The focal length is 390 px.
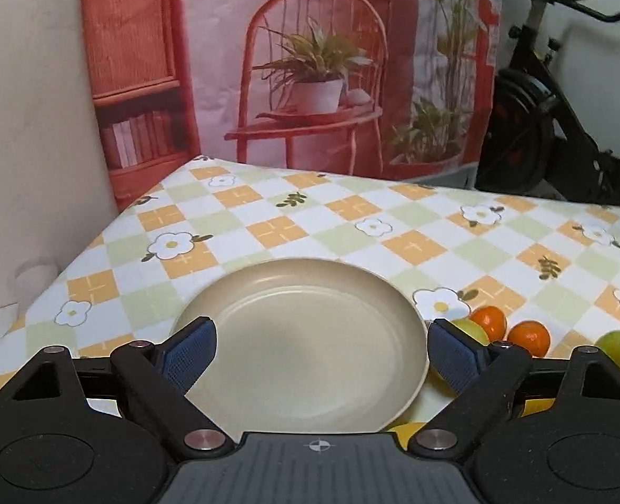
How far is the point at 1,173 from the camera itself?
2.812ft

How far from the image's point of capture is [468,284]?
14.91 inches

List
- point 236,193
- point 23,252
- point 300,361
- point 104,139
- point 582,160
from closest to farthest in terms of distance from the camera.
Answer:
point 300,361
point 236,193
point 104,139
point 23,252
point 582,160

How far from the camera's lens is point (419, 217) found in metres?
0.49

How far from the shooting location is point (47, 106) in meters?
0.84

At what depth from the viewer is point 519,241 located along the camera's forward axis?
44.1 cm

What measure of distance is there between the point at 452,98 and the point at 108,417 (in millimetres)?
1317

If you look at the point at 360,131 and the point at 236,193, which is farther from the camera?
the point at 360,131

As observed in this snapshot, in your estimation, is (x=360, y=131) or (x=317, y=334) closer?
(x=317, y=334)

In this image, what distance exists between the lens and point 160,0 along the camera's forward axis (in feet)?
2.07

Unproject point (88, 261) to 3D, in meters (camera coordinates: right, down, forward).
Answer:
(-0.260, 0.014, 0.411)

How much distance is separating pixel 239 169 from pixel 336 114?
462 millimetres

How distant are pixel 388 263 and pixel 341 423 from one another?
0.666ft

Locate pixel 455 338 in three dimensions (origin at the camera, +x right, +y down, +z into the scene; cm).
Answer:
(4.7, 2.9, 12.1)

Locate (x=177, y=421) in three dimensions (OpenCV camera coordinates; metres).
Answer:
(-0.025, 0.032, 0.067)

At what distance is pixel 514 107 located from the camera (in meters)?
1.24

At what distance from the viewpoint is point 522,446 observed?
54 mm

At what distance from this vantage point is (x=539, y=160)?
4.108ft

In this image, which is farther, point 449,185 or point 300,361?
point 449,185

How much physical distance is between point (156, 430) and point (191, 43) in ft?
2.71

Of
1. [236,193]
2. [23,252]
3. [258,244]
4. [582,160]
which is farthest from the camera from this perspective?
[582,160]

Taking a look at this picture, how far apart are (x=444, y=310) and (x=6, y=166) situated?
45.30 inches

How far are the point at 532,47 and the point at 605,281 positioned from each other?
3.781 ft
